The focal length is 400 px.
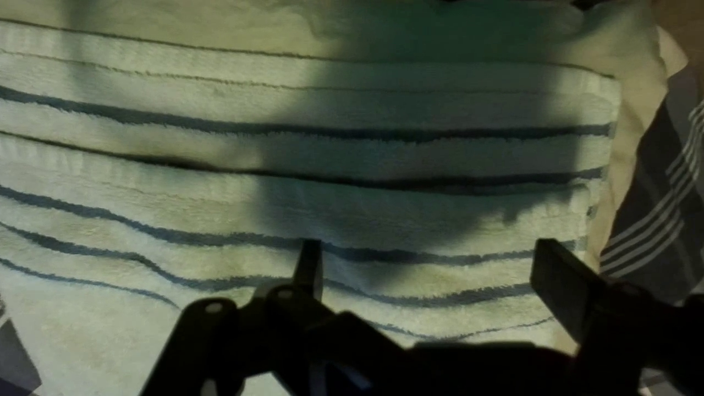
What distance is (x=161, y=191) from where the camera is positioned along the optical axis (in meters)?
0.201

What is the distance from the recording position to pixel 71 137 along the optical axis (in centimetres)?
20.6

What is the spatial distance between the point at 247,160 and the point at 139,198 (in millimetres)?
58

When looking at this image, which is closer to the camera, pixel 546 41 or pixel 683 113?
pixel 546 41

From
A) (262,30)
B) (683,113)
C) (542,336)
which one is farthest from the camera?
(683,113)

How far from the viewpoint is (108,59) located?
196mm

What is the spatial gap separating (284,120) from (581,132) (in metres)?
0.159

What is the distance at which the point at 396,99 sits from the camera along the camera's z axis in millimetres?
199

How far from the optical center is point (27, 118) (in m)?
0.207

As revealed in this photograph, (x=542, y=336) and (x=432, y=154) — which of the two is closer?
(x=432, y=154)

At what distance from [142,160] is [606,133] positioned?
249mm

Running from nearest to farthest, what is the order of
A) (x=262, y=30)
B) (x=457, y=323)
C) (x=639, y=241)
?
(x=262, y=30)
(x=457, y=323)
(x=639, y=241)

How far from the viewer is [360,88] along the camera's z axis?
0.198m

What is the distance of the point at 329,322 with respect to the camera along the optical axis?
0.095 m

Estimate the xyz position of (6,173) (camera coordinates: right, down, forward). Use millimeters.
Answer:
(-189, -15, 219)

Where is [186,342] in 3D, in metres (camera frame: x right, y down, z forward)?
(-0.039, 0.033, 0.094)

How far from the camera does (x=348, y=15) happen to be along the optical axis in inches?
7.97

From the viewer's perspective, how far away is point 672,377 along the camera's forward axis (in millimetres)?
114

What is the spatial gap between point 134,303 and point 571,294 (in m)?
0.226

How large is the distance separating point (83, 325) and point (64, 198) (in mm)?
91

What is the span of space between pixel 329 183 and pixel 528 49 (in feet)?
0.416

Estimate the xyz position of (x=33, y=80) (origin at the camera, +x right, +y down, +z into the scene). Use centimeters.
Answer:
(-16.1, -6.1, 20.3)

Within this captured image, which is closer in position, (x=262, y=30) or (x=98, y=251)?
(x=262, y=30)
